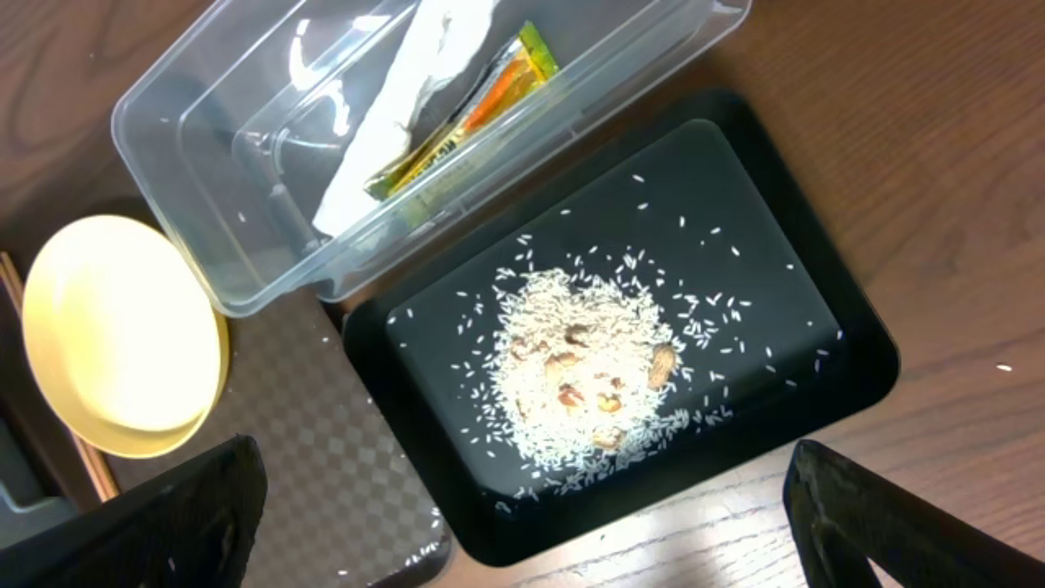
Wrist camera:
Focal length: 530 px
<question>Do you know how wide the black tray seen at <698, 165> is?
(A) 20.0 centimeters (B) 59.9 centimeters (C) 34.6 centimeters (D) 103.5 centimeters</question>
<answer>(A) 20.0 centimeters</answer>
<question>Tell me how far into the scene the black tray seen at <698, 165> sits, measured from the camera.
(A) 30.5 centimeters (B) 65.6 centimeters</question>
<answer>(A) 30.5 centimeters</answer>
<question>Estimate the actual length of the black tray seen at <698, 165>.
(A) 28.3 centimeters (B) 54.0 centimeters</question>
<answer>(A) 28.3 centimeters</answer>
